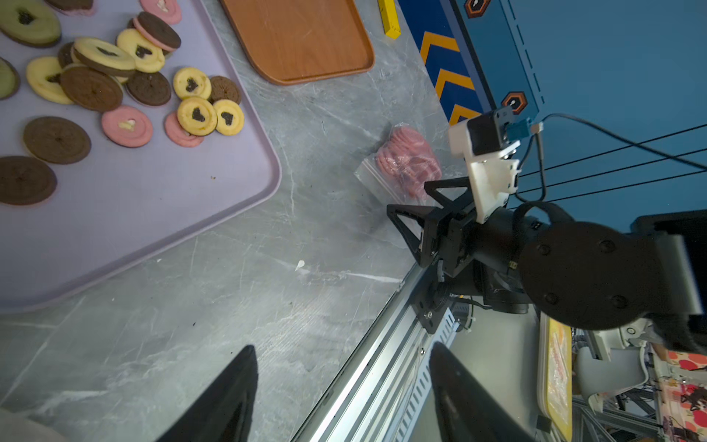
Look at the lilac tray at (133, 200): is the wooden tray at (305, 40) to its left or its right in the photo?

right

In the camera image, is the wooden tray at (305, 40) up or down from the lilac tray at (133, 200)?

up

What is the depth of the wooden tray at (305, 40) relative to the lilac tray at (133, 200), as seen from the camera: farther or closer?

farther

